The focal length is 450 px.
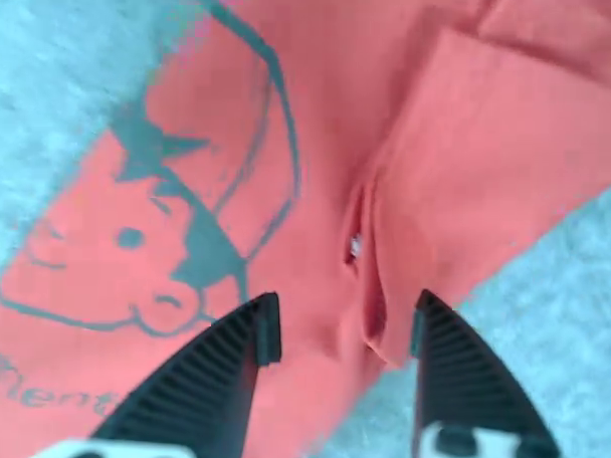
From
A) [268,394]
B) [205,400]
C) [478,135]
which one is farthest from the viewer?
[268,394]

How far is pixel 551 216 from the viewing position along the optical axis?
0.522ft

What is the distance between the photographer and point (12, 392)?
203 millimetres

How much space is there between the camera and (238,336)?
0.113 metres

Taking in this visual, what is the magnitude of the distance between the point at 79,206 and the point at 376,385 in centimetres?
14.2

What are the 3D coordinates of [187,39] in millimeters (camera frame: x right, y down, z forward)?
(-39, -63, 152)

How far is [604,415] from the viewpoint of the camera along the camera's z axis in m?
0.205

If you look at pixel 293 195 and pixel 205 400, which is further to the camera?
pixel 293 195

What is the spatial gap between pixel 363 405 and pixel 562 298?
0.095 meters

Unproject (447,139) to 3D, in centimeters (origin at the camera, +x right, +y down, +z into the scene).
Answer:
(4.6, -2.9, 14.9)

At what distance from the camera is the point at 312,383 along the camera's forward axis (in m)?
0.199

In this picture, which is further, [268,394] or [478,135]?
[268,394]

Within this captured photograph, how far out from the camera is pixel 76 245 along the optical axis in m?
0.178

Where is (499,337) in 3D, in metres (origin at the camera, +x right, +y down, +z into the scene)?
(0.081, 0.046, 0.190)

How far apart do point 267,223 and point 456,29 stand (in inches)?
3.64

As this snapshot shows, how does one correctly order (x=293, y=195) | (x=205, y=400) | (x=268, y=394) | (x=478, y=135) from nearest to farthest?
(x=205, y=400) → (x=478, y=135) → (x=293, y=195) → (x=268, y=394)

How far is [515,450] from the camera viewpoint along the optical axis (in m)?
0.072

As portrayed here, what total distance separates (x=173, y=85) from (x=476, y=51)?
10.2 cm

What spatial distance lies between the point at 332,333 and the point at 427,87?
102 millimetres

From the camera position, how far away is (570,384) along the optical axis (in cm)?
19.8

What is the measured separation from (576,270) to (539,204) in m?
0.045

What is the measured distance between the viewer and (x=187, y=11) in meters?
0.150
